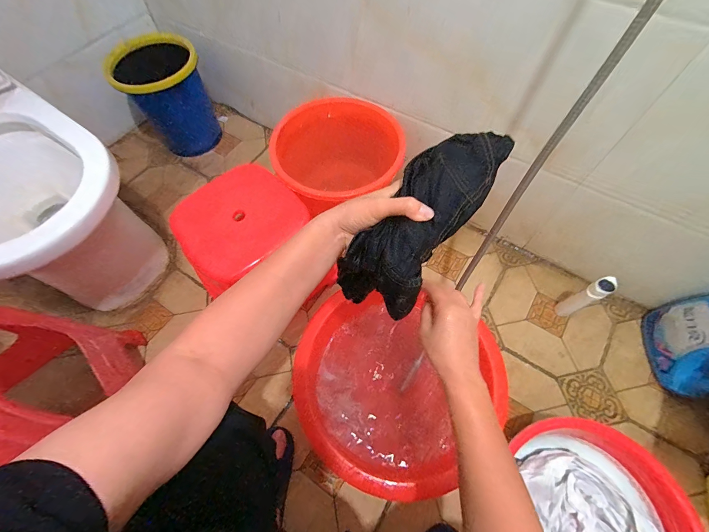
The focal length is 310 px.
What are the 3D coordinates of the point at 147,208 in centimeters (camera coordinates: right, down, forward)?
(-70.0, -19.3, 104.7)

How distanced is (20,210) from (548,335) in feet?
4.33

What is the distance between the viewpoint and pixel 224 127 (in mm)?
1134

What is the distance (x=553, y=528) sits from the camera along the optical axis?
0.56 meters

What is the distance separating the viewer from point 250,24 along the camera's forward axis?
3.146 ft

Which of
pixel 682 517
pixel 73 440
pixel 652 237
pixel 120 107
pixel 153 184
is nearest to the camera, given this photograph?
pixel 73 440

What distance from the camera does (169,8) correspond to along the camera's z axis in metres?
1.03

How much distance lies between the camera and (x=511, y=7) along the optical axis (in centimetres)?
53.5

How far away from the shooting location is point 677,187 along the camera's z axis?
1.900 ft

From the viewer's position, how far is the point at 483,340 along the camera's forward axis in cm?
67.3

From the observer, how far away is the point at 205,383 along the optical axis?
0.964 ft

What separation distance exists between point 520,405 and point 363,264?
608mm

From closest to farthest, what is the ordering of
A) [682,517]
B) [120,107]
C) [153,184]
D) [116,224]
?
[682,517]
[116,224]
[153,184]
[120,107]

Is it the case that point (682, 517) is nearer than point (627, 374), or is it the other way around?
point (682, 517)

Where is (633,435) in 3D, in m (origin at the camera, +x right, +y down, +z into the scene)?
(0.611, 0.371, 0.677)

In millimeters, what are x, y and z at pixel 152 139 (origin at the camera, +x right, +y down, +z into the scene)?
(-687, -430, 1050)

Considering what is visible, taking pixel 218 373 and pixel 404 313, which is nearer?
pixel 218 373

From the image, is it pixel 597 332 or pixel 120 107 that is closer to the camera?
pixel 597 332

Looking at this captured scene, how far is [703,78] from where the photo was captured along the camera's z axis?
453 mm

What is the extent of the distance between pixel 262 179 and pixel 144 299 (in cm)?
51.2

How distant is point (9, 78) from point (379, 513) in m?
1.16

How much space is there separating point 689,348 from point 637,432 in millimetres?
211
